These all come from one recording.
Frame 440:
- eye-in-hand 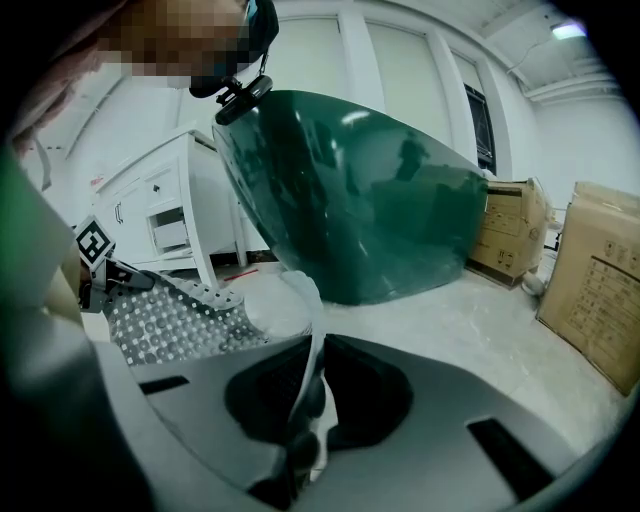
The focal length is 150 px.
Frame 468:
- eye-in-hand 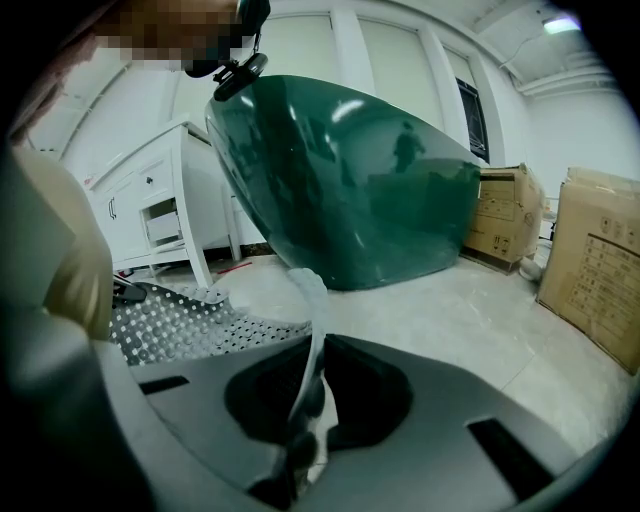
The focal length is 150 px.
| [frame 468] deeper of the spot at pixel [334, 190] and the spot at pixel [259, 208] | the spot at pixel [259, 208] |
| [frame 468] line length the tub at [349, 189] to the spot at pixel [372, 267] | 26.2 centimetres |
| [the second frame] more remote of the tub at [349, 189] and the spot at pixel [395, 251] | the spot at pixel [395, 251] |
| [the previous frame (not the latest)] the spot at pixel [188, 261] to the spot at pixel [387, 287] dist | 85.3 centimetres |
